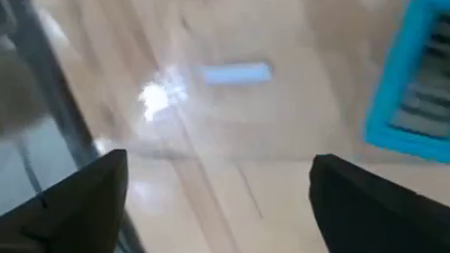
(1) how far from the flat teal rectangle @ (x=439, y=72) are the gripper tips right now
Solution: approximately 10.2 cm
